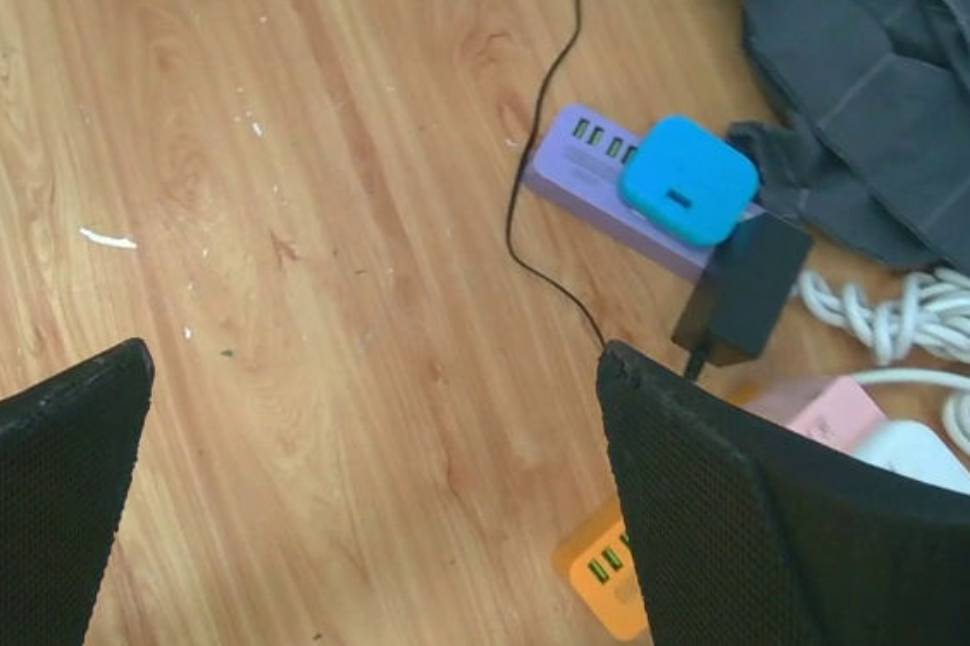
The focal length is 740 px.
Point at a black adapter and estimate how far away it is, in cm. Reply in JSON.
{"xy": [745, 285], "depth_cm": 36.2}
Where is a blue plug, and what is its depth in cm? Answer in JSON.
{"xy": [686, 180], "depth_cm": 39.9}
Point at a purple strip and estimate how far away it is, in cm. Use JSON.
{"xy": [590, 166], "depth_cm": 41.5}
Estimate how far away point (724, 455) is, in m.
0.090
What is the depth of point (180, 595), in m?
0.393
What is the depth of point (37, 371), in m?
0.409
